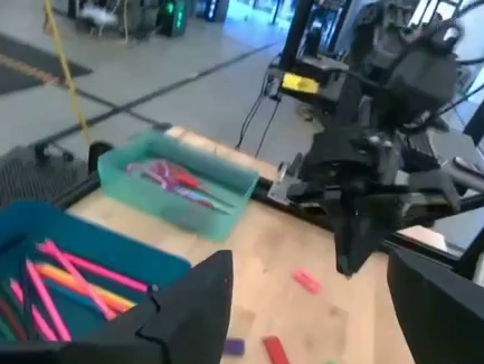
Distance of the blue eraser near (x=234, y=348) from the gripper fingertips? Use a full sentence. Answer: The straight-line distance between the gripper tips and the blue eraser near (x=234, y=348) is 40.7 cm.
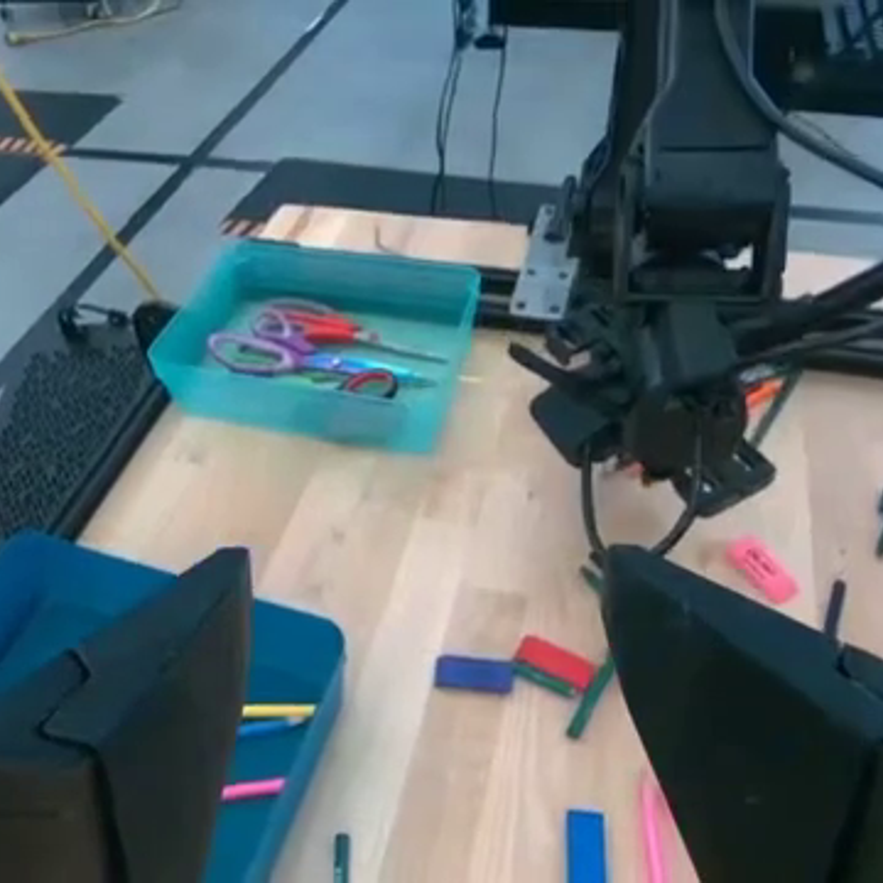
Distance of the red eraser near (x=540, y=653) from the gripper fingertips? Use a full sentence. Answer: The straight-line distance between the gripper tips and the red eraser near (x=540, y=653) is 44.2 cm.
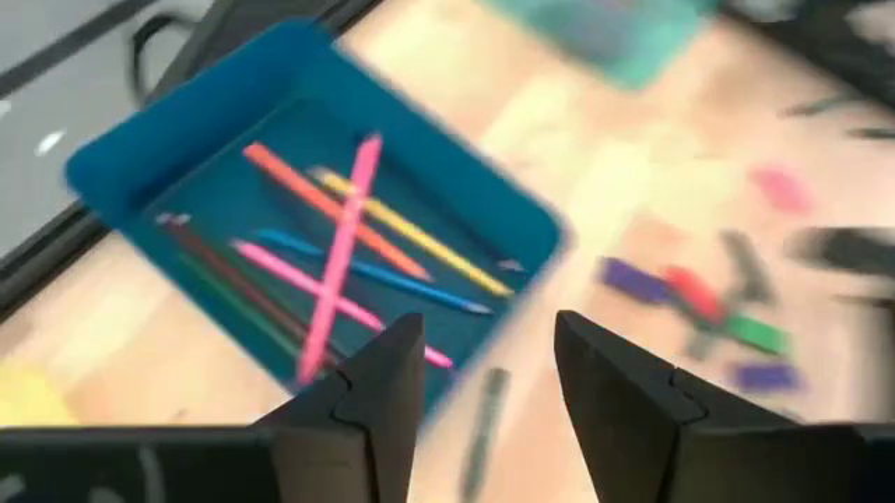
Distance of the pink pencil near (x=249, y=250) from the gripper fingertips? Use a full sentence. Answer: The straight-line distance between the gripper tips and the pink pencil near (x=249, y=250) is 25.5 cm.
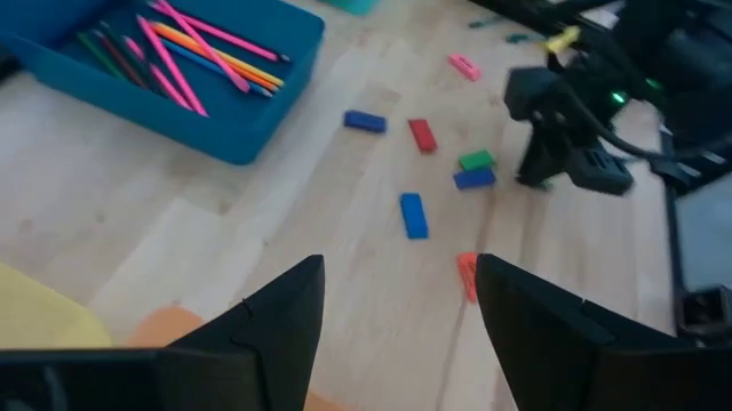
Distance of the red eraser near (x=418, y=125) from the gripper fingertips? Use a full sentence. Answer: The straight-line distance between the gripper tips and the red eraser near (x=418, y=125) is 35.7 cm.
